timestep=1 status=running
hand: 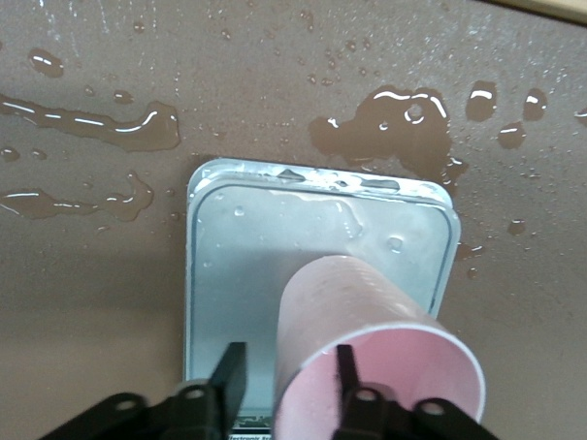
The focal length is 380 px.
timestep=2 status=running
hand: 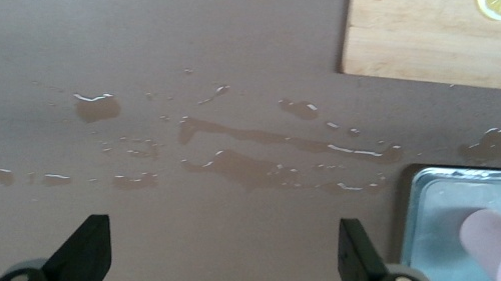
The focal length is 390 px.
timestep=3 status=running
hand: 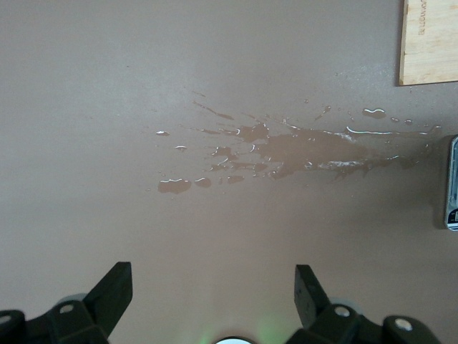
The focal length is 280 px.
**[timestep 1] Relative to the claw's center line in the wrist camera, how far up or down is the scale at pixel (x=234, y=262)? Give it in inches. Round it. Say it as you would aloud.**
two inches up

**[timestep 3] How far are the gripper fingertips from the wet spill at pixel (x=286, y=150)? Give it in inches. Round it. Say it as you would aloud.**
seventeen inches

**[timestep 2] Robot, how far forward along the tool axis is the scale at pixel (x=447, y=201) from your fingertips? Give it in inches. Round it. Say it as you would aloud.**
eleven inches

